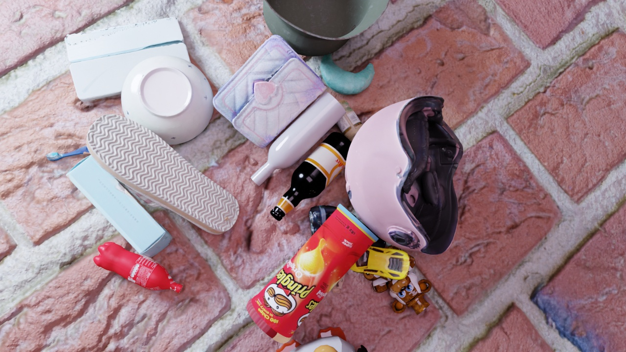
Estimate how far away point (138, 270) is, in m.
0.68
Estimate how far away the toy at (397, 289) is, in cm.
74.6
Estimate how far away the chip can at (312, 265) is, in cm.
69.2
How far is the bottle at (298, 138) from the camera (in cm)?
77.3
